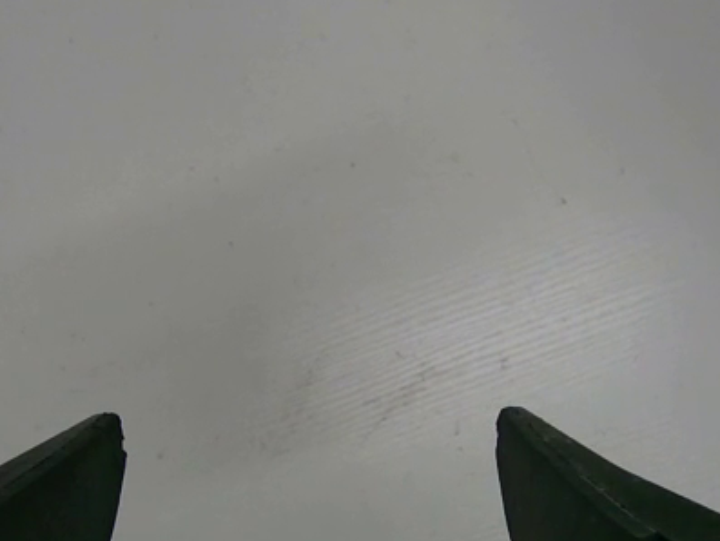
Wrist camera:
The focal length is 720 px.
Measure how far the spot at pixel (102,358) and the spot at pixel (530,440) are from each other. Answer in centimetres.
approx 35 centimetres
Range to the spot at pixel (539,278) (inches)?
Somewhere near 16 inches.
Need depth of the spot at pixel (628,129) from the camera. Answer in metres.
I'd say 0.43 metres.
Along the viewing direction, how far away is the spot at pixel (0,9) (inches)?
I'd estimate 20 inches.
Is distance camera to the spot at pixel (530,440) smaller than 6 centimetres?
nope
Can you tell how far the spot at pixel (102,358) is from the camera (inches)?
I'd estimate 16 inches.
